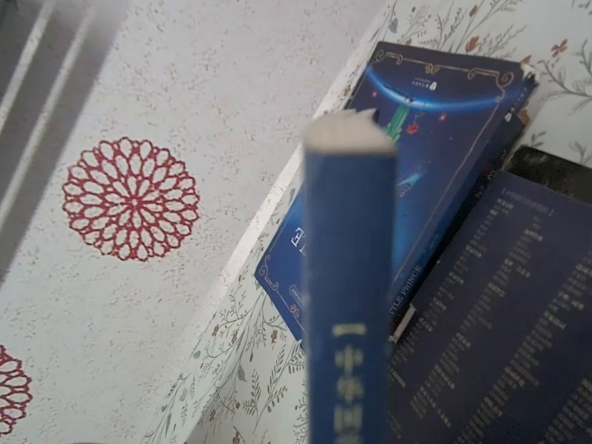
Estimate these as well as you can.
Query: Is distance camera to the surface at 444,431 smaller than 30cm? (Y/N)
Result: Y
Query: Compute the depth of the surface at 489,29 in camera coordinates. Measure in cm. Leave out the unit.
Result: 34.8
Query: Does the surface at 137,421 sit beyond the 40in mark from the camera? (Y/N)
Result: N
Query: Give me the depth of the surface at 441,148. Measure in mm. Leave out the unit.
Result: 241
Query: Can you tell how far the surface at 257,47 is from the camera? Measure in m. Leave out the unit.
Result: 0.575
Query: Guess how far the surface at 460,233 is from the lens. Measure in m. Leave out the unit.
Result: 0.218
